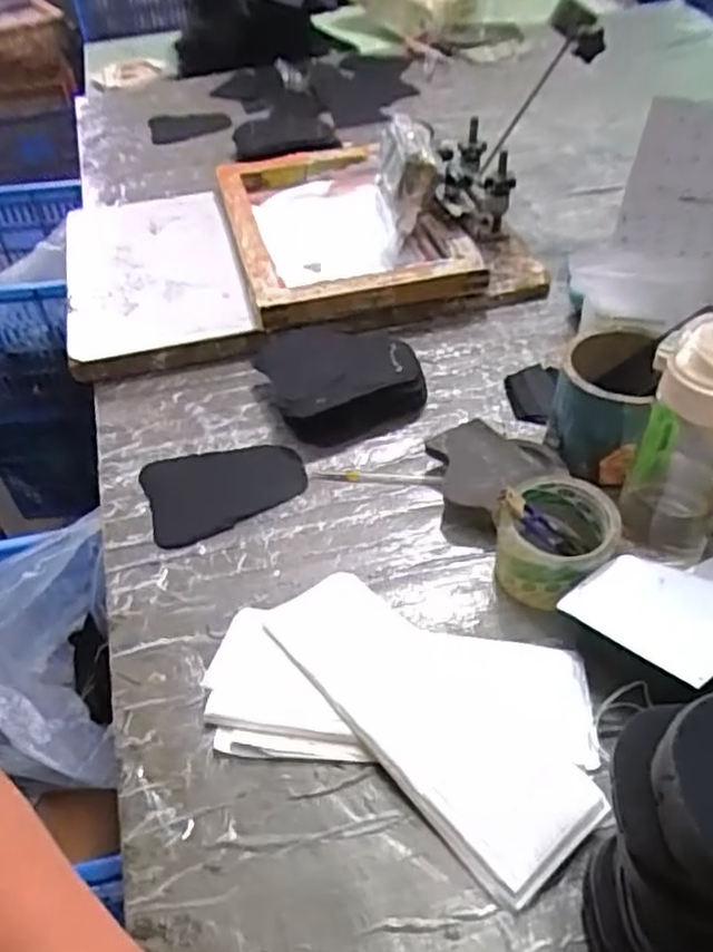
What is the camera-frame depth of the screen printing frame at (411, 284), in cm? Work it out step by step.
Opposite edges: (241, 272), (472, 239)
Actual span across the view ≈ 29.5 cm
Span in the image = √((472 - 241)² + (272 - 239)²) = 233 px
Focal length ≈ 750 px
Distance from the camera = focal length × actual span / span in the image = 750 × 29.5 / 233 = 95.0 cm
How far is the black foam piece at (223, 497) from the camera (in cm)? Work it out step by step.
Opposite edges: (150, 509), (305, 469)
Actual span across the view ≈ 15.1 cm
Span in the image = √((305 - 150)² + (509 - 469)²) = 160 px
Distance from the camera = focal length × actual span / span in the image = 750 × 15.1 / 160 = 70.8 cm
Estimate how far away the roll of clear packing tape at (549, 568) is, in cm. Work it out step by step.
Opposite edges: (552, 474), (552, 610)
Actual span across the view ≈ 10.9 cm
Span in the image = 610 - 474 = 136 px
Distance from the camera = focal length × actual span / span in the image = 750 × 10.9 / 136 = 60.1 cm
